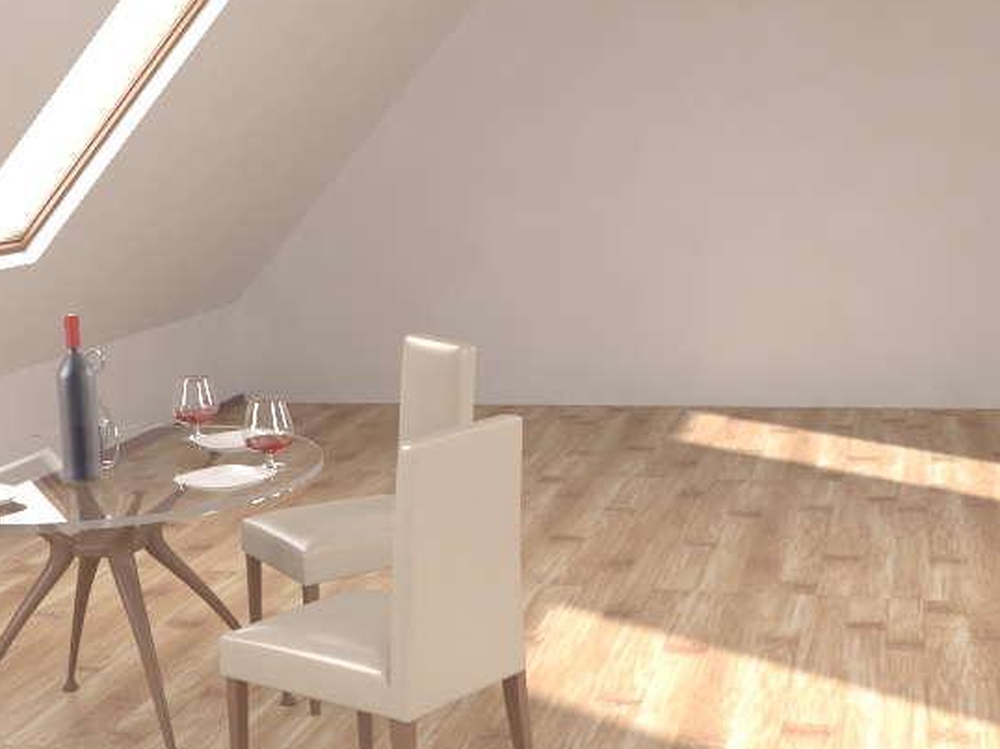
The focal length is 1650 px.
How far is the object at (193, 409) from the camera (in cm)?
480.0
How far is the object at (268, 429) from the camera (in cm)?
435.4
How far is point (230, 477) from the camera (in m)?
4.188
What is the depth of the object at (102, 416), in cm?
444.5
